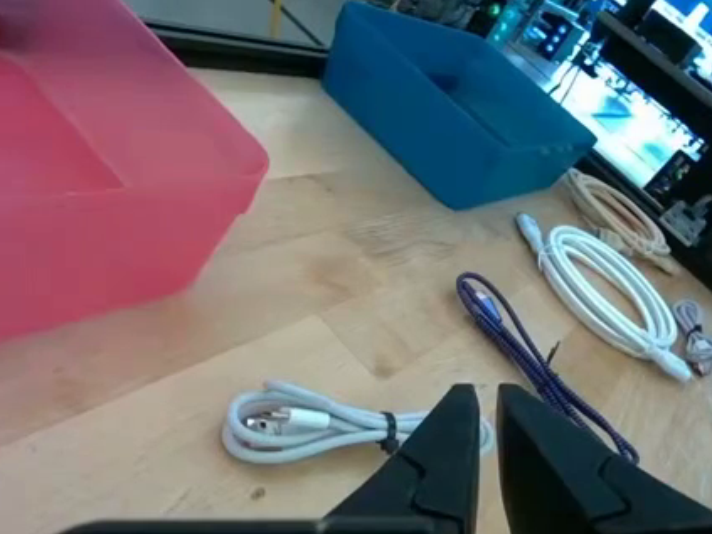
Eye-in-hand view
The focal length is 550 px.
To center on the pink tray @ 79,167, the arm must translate left.
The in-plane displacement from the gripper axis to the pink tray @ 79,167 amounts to 17.6 cm left and 3.0 cm up.
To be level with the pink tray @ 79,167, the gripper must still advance 16.3 cm.
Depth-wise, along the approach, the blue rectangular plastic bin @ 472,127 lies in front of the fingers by 32.1 cm.
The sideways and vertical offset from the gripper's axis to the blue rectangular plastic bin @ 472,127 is 1.7 cm right and 4.3 cm up.
